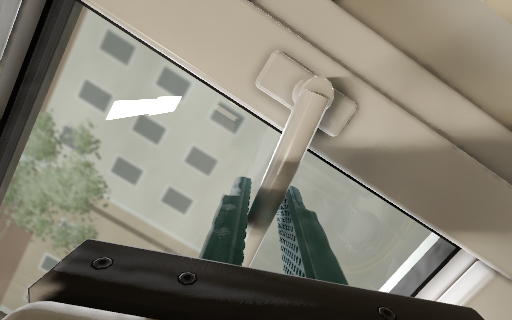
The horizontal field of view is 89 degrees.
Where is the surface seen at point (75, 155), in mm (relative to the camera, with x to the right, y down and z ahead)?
(-1380, -34, 1993)

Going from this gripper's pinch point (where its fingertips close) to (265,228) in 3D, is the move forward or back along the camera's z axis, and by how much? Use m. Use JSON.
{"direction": "back", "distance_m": 0.021}

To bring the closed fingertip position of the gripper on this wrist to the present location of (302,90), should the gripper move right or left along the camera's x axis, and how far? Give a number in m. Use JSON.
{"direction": "right", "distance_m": 0.020}

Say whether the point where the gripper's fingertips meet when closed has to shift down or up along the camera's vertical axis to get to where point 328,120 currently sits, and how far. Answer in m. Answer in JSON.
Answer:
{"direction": "up", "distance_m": 0.054}

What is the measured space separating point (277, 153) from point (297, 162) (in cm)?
1.3

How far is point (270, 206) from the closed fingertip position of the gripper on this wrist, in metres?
0.028

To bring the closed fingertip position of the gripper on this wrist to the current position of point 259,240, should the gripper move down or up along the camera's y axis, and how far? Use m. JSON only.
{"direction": "down", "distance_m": 0.025}

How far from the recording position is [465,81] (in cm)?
18.7

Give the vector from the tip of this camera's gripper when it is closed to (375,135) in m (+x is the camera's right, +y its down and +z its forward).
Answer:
(0.083, -0.044, 0.010)

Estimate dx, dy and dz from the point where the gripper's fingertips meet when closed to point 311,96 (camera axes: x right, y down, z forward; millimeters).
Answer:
(24, -60, -44)

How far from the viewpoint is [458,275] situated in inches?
9.53

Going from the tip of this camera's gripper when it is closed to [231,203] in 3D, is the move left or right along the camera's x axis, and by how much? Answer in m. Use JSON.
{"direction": "left", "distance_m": 0.018}

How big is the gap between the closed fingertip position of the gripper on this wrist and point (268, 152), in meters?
1.754

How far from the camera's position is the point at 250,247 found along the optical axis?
16.5 centimetres

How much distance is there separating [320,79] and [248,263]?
4.81 inches

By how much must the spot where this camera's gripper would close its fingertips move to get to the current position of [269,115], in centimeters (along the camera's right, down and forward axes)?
(0.4, -5.9, 0.9)

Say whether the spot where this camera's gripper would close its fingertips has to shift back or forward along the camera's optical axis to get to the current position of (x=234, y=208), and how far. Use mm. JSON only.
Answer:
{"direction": "back", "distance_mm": 56}

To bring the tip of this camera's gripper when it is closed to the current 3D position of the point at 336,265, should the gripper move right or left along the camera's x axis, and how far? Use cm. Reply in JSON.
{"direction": "right", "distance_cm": 2.5}

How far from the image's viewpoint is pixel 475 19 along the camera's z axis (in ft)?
0.418
